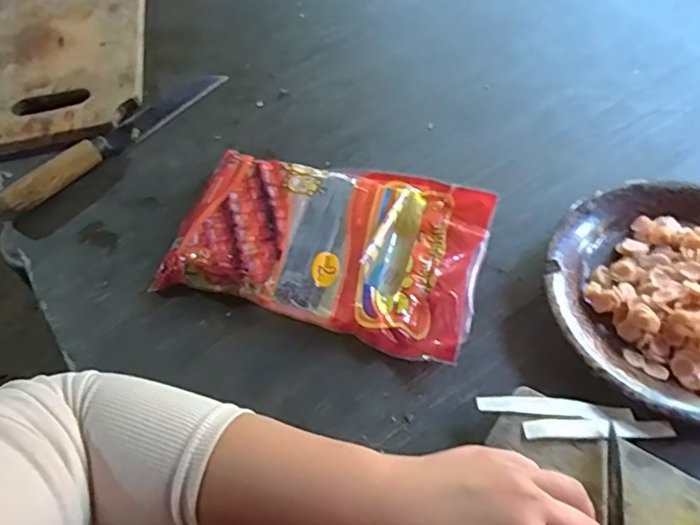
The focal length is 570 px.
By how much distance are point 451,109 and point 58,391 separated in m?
0.399

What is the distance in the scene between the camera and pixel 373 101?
1.773 ft

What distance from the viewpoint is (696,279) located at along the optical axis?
1.322ft

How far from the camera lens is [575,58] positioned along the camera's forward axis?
567 millimetres

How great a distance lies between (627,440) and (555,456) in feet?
0.155

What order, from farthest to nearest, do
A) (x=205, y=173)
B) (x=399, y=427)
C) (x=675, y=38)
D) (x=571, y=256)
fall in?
(x=675, y=38) > (x=205, y=173) > (x=571, y=256) > (x=399, y=427)

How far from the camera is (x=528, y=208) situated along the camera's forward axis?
1.554ft

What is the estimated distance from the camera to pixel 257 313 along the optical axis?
43.7 centimetres

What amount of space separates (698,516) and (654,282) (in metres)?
0.149

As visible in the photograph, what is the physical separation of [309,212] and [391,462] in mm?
215

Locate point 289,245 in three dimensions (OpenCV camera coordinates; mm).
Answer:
(-47, -14, 442)

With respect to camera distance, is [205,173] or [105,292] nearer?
[105,292]

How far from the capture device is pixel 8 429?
0.292 m

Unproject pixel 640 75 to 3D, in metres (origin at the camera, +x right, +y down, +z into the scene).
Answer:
(0.276, -0.178, 0.552)

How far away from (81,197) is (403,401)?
13.18 inches

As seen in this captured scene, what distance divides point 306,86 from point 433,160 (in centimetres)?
15.5

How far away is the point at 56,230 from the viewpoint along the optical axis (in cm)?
48.6

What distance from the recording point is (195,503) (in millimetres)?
306

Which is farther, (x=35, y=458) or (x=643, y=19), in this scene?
(x=643, y=19)

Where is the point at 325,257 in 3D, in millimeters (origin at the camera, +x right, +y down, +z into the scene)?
(-19, -4, 427)

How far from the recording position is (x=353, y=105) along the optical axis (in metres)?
0.539

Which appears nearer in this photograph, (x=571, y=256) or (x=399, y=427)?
(x=399, y=427)

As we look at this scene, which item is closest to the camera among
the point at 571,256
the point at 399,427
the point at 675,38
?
the point at 399,427
